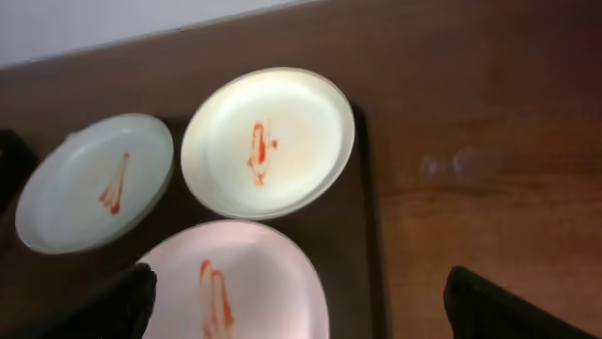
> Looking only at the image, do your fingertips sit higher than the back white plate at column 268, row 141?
No.
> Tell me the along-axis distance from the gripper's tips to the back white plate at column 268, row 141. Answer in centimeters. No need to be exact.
~26 cm.
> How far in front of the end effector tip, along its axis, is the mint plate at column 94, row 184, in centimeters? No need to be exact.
~25 cm.
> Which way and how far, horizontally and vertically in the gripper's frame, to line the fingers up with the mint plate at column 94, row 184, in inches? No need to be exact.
Left by 10 in and down by 4 in.
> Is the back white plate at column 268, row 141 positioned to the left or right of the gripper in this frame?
Left.
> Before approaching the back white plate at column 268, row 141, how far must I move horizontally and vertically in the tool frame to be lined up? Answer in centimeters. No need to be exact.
Left by 4 cm and down by 5 cm.
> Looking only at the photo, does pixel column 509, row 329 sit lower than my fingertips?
Yes.
